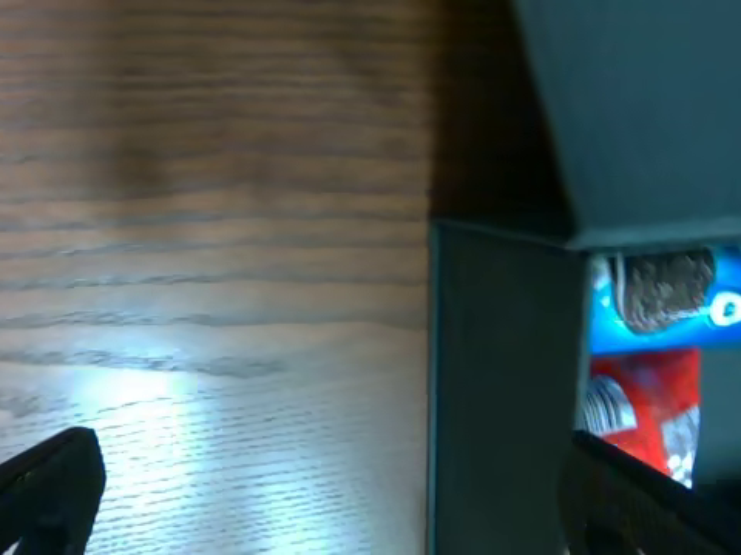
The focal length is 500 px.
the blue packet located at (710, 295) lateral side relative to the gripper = Right.
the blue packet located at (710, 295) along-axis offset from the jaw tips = 7.7 centimetres.
